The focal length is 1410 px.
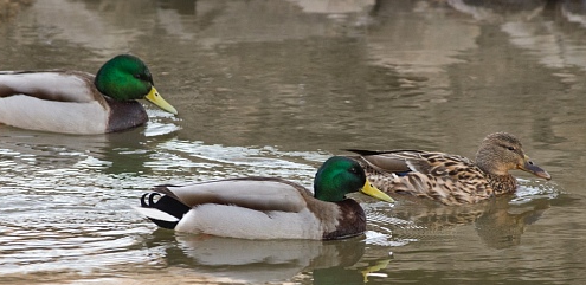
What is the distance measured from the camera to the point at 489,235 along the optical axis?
9.47 meters

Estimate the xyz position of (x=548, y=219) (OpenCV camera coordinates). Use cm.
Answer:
(178, 53, 980)

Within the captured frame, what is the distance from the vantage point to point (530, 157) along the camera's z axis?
38.1 ft

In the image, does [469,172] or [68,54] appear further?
[68,54]

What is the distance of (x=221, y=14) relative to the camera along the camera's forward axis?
2089 centimetres

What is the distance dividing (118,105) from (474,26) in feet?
26.2

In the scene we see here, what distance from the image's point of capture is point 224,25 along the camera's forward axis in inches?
774

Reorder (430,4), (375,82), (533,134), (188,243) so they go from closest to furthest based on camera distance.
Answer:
(188,243) → (533,134) → (375,82) → (430,4)

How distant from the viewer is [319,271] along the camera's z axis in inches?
337

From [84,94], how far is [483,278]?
19.5ft

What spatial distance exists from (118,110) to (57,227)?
13.0 feet

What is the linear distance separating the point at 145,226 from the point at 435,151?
9.60 ft

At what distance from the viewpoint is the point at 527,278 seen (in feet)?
27.0

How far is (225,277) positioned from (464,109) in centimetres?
591

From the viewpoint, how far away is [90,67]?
15.9 m

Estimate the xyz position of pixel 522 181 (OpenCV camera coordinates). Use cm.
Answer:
(181, 31, 1111)

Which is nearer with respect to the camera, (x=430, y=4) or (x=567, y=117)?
(x=567, y=117)

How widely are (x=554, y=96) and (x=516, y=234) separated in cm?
514

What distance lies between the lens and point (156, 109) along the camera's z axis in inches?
560

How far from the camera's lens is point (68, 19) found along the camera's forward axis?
19.9 metres

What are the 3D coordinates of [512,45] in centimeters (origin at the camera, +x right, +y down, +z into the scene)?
(279, -124, 1801)

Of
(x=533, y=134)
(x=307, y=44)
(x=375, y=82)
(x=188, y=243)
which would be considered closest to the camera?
(x=188, y=243)

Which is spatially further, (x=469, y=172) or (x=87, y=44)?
(x=87, y=44)
